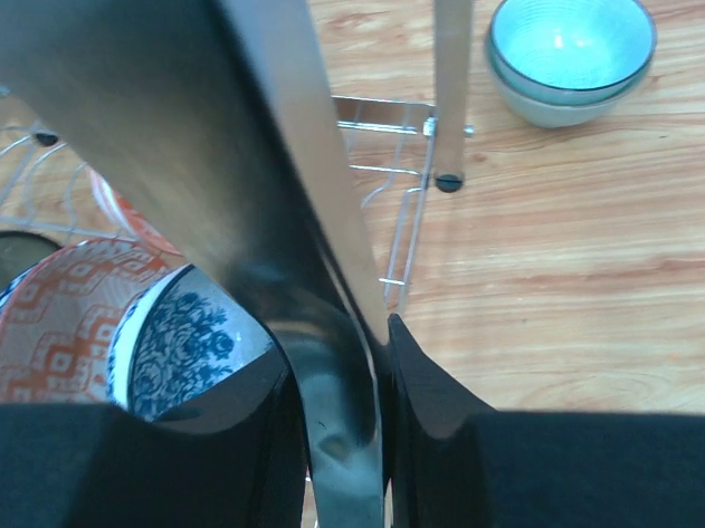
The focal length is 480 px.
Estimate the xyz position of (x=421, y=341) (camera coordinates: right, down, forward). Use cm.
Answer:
(4.9, 5.4, 33.4)

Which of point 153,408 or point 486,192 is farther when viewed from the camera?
point 486,192

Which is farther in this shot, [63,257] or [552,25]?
[552,25]

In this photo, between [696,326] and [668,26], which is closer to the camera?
[696,326]

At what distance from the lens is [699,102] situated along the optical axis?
0.380 m

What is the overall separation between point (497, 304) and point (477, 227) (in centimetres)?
6.3

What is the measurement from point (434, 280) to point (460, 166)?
0.315 ft

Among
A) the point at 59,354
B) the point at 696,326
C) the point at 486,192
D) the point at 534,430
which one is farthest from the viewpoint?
the point at 486,192

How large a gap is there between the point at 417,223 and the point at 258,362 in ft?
0.918

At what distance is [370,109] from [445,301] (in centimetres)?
18.9

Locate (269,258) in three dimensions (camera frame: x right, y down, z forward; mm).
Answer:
(-11, -1, 67)

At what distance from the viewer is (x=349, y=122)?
42.0cm

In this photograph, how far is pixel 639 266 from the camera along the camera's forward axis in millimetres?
332

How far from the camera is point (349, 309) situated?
0.080 m

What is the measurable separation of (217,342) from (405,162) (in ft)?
0.778

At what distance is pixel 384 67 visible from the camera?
443 millimetres

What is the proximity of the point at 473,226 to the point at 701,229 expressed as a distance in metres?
0.164

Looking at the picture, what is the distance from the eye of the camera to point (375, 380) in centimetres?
9.6

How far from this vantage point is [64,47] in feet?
0.144

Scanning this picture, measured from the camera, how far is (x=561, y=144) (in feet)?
1.253

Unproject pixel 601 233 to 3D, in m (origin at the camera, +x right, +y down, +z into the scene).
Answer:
(0.184, -0.022, 0.346)

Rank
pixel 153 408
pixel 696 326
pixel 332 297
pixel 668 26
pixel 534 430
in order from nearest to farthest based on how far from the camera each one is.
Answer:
pixel 534 430 < pixel 332 297 < pixel 153 408 < pixel 696 326 < pixel 668 26

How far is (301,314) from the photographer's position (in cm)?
7.8
